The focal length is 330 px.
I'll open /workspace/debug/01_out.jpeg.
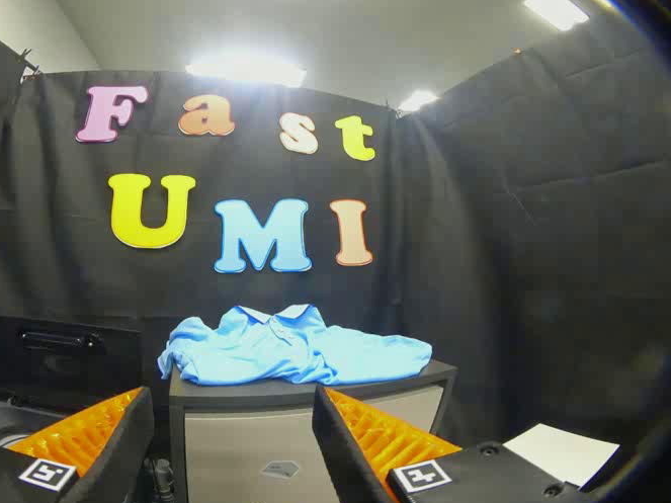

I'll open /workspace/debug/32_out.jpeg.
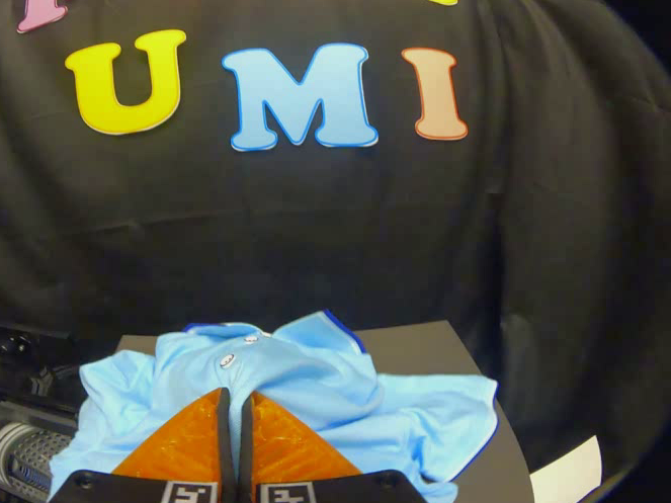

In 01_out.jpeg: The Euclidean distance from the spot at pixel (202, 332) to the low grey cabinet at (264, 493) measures 28.6 centimetres.
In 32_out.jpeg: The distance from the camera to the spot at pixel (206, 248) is 83.7 centimetres.
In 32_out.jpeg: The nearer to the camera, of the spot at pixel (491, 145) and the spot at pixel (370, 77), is the spot at pixel (370, 77).
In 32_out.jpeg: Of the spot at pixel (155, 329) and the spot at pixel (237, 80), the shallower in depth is the spot at pixel (237, 80).
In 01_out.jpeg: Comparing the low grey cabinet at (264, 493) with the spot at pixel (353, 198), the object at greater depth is the spot at pixel (353, 198).
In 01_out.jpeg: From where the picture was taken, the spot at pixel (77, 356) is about 45.7 centimetres away.
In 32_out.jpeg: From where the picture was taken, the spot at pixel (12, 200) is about 56.3 centimetres away.
